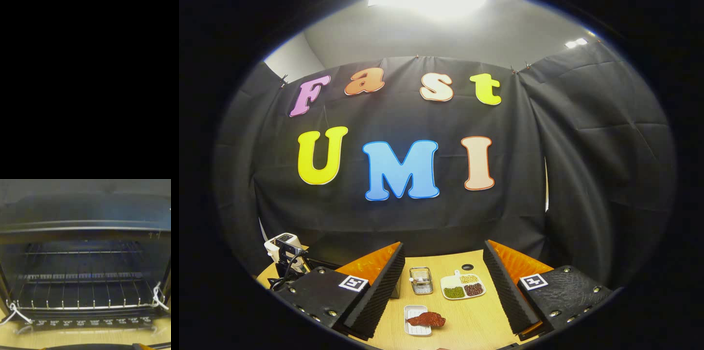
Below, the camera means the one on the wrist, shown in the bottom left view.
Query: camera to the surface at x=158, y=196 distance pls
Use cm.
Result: 51.5cm
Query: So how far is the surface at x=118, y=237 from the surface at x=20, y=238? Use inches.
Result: 4.4in
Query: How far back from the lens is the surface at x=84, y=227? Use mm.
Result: 194mm
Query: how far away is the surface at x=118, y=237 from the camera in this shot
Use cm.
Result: 19.6cm
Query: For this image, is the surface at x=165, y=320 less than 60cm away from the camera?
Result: yes
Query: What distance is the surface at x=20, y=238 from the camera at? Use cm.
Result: 19.4cm
